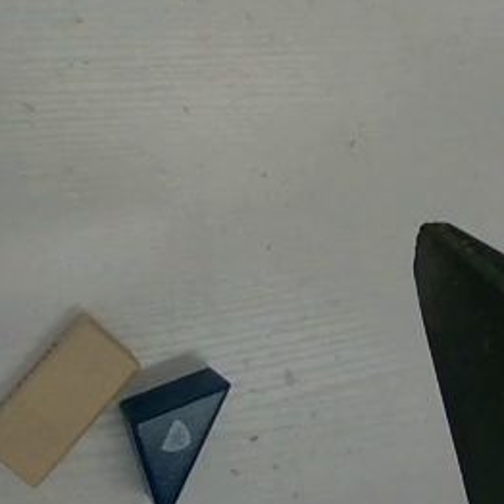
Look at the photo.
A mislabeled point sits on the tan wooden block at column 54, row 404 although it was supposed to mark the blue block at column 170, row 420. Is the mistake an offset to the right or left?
left

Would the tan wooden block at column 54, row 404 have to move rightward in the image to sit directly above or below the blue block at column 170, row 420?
yes

